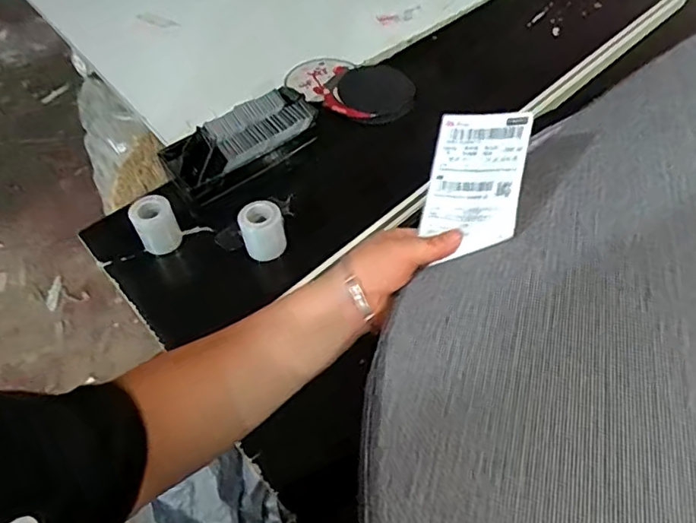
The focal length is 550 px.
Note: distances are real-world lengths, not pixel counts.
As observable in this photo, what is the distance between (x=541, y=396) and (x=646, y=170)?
230 millimetres

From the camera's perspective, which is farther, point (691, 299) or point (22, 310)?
point (22, 310)

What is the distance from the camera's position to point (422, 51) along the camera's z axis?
104.7cm

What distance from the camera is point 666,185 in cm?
41.3

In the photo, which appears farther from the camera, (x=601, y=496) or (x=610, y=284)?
(x=610, y=284)

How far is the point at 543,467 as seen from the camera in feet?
0.921

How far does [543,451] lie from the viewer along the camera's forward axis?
28.7 cm

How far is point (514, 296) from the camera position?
373 mm

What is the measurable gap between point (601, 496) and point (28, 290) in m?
1.679

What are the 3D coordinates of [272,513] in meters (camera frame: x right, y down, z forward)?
(-0.164, 0.547, 1.206)

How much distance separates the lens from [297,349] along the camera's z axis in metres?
0.413

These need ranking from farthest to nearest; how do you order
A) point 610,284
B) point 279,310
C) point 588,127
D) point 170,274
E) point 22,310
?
1. point 22,310
2. point 170,274
3. point 588,127
4. point 279,310
5. point 610,284

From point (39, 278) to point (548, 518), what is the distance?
5.799ft

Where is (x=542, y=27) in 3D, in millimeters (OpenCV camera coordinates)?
(370, -444, 1053)

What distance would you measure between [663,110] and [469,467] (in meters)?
0.392

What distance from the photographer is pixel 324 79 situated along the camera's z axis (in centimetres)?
100.1

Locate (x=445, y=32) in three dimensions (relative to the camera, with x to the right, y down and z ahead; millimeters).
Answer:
(189, -443, 1073)

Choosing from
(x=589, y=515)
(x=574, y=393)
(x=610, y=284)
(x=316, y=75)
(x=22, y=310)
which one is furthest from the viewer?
(x=22, y=310)

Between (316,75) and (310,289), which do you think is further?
(316,75)

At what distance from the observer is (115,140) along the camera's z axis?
4.140ft

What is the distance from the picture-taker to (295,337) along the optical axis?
0.413 metres

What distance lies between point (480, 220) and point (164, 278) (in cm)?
50.6

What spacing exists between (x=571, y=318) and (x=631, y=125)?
0.826ft
